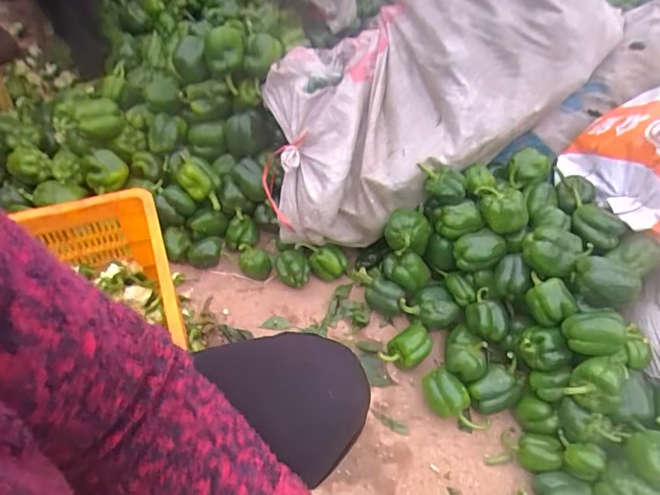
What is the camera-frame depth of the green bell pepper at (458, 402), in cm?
88.3
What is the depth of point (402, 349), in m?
0.91
